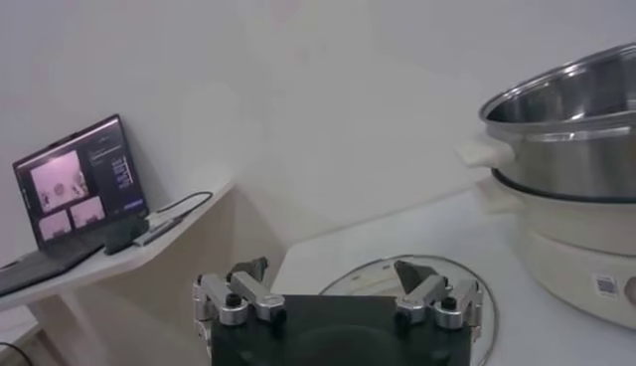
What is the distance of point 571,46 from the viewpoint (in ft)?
1.947

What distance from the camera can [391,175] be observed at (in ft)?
2.358

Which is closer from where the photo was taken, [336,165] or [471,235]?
[471,235]

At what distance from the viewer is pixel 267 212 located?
796 mm

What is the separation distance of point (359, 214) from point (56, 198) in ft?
2.564

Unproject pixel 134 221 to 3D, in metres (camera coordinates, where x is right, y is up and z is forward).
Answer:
(-0.334, -0.066, 0.585)

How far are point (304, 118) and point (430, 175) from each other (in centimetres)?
30.0

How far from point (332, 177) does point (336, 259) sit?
18.7cm

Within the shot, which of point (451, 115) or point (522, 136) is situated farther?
point (451, 115)

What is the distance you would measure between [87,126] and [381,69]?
2.399 feet

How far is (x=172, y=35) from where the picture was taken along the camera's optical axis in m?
0.718

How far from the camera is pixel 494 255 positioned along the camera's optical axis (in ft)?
1.578

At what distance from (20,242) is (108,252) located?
0.672 metres

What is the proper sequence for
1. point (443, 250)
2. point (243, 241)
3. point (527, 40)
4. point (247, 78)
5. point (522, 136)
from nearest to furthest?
point (522, 136) → point (443, 250) → point (527, 40) → point (247, 78) → point (243, 241)

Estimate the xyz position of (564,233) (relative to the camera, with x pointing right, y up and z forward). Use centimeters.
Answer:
(23.9, -4.7, 31.6)

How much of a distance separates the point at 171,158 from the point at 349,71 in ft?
1.558

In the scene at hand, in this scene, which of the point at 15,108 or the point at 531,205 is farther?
the point at 15,108

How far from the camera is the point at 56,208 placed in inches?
33.15

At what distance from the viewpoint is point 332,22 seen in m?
0.654

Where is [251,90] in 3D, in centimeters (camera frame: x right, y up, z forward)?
(-15.0, 20.8, 72.0)

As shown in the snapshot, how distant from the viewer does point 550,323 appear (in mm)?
349

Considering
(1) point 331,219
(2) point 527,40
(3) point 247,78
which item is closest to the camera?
(2) point 527,40

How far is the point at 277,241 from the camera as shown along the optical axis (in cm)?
81.3
